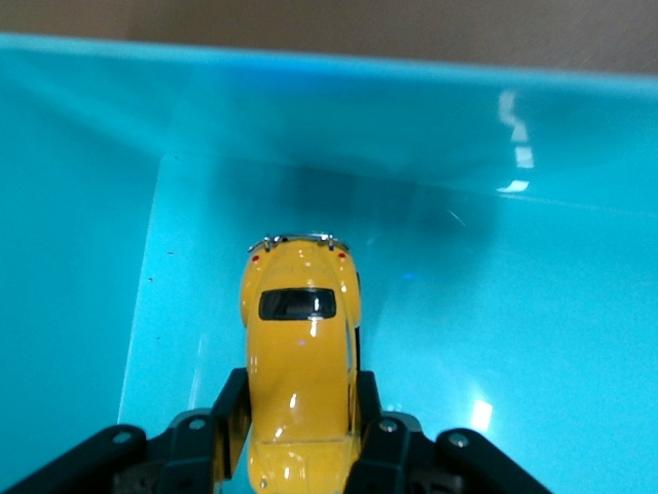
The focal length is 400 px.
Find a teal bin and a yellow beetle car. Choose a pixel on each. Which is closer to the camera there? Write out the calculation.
Teal bin: at (489, 196), depth ≈ 18.9 cm
Yellow beetle car: at (300, 297), depth ≈ 13.8 cm
Comparison: 13.8 < 18.9
Closer: yellow beetle car
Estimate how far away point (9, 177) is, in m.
0.154
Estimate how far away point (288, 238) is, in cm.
15.6
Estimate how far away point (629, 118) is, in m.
0.110
